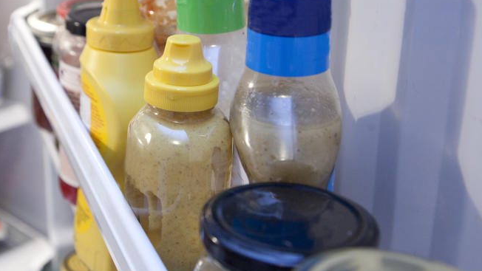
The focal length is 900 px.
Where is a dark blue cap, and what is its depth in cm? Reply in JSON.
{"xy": [281, 227], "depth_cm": 42.4}
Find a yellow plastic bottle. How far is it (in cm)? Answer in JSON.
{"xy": [111, 103], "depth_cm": 56.0}
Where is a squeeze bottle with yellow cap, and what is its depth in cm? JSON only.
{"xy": [178, 154], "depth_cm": 48.8}
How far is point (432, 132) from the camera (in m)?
0.480
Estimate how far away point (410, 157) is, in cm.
49.4
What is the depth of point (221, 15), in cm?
51.3
